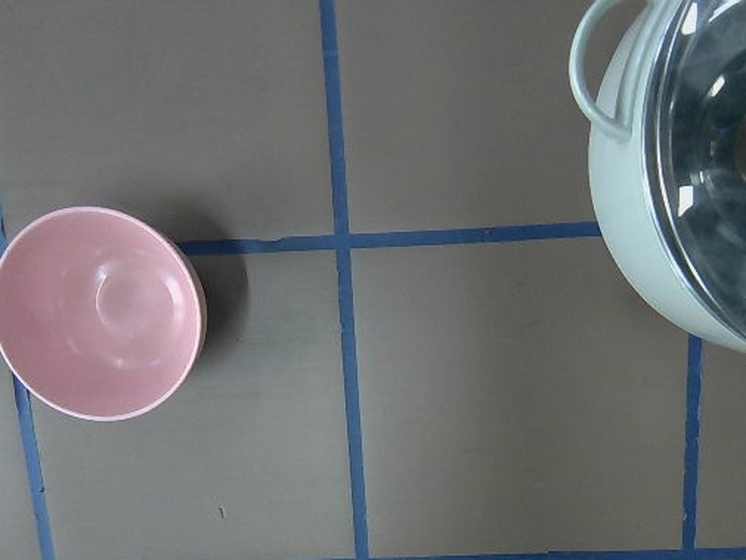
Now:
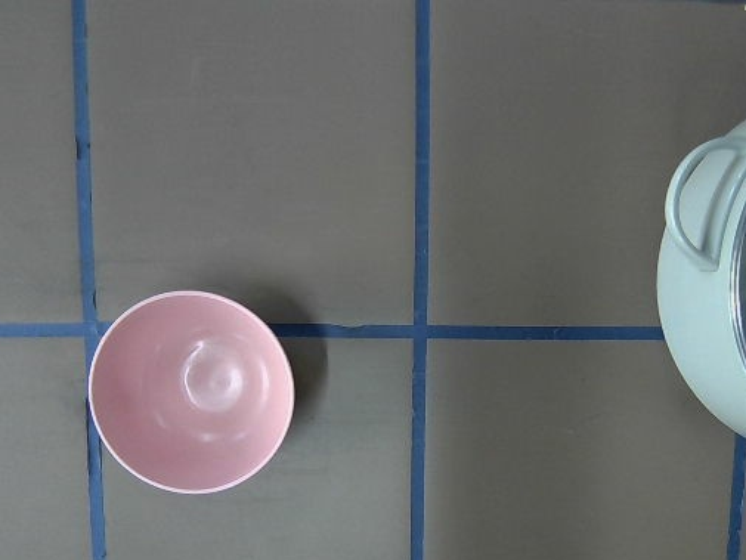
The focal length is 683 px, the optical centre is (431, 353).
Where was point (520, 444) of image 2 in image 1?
[457, 356]
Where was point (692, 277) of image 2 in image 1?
[612, 152]
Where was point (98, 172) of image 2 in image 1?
out of view
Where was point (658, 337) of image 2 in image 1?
[597, 233]
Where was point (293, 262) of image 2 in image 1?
[202, 174]
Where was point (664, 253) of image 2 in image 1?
[591, 138]
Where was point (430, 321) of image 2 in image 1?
[352, 229]
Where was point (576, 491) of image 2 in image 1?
[519, 403]
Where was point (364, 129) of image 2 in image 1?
[264, 22]
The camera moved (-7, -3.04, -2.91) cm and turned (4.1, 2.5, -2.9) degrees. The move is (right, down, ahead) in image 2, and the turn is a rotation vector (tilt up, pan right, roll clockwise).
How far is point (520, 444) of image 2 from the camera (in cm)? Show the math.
Match in image 1: (457, 356)
Lens distortion: small
Corrected for the turn = (457, 356) rotated by (-4.1, -2.5, 2.9) degrees = (426, 406)
Disparity in x = 426 - 520 = -94 px
Pixels from centre = 426 - 431 = -5 px
Depth = (focal length * move right - pixels from centre * move ahead) / disparity = (683 * (-7) - (-5) * (-2.91)) / (-94) = (-4781 - 14.55) / (-94) = -4795.55 / (-94) = 51.0 cm
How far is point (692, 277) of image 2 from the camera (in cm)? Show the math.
Match in image 1: (612, 152)
Lens distortion: small
Corrected for the turn = (612, 152) rotated by (-4.1, -2.5, 2.9) degrees = (586, 214)
Disparity in x = 586 - 692 = -106 px
Pixels from centre = 586 - 431 = 155 px
Depth = (focal length * move right - pixels from centre * move ahead) / disparity = (683 * (-7) - 155 * (-2.91)) / (-106) = (-4781 - (-451.05)) / (-106) = -4329.95 / (-106) = 40.8 cm
